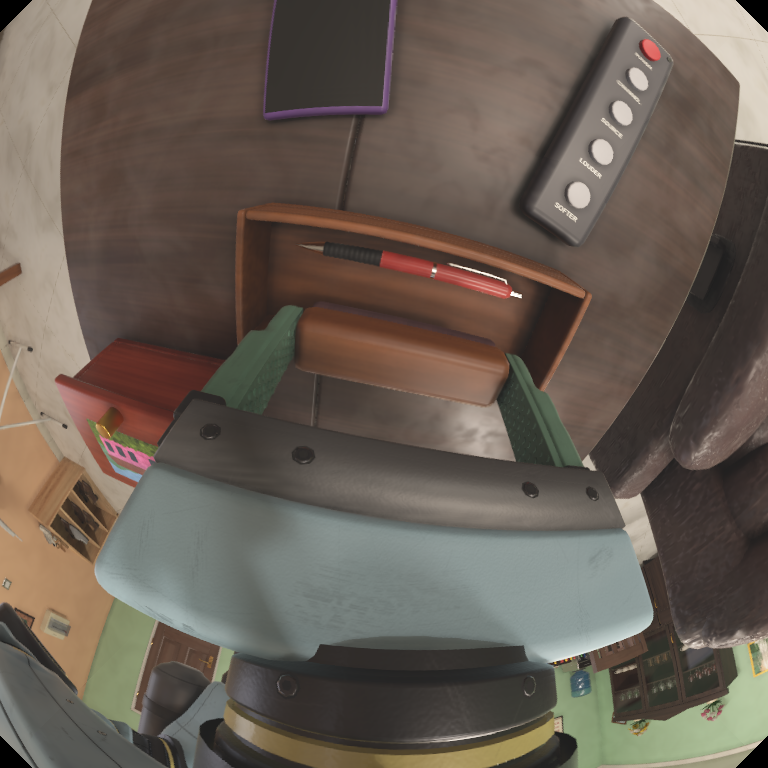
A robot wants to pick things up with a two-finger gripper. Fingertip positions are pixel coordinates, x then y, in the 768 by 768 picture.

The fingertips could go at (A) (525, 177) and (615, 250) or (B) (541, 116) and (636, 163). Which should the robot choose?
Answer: B

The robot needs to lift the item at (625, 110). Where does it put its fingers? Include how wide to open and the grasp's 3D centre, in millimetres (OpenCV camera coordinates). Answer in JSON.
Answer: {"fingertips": [[558, 85], [639, 155]], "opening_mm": 69, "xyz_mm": [131, -158, 106]}

